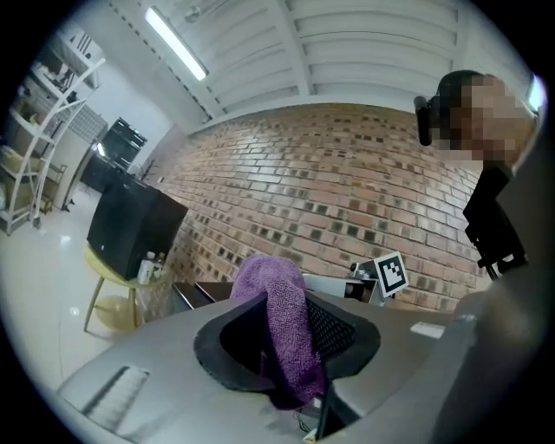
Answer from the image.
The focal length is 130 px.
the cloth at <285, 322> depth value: 8.4 centimetres
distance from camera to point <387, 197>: 49.1 centimetres
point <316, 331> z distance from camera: 7.9 centimetres
